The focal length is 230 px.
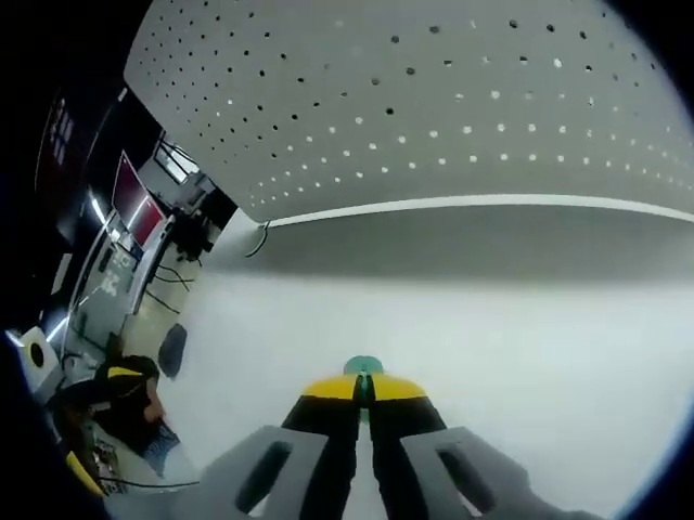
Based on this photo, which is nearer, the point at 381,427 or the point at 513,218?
the point at 381,427

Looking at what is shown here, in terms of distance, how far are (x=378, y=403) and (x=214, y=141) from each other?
0.952ft

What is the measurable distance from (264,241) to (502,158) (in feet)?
1.043

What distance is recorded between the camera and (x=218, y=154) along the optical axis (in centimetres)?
21.4

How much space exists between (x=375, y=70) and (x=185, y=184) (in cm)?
433.2

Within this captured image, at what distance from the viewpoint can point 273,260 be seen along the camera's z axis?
0.283 meters

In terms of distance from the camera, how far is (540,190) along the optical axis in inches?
5.72

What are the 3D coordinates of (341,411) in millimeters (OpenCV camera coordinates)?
(-7, 52, 71)

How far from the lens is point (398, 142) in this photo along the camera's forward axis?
0.528 ft

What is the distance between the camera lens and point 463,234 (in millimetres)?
179

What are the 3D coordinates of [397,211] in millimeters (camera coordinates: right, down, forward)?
(37, -55, 228)

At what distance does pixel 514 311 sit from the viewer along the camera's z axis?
0.420 ft

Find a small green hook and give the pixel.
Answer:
[362, 367]

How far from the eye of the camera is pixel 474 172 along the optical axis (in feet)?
0.531

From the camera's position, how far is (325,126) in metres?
0.163

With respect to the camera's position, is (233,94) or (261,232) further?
(261,232)

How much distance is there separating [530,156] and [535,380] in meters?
0.159

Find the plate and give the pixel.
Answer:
(434, 98)

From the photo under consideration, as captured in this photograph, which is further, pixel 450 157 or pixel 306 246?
pixel 306 246
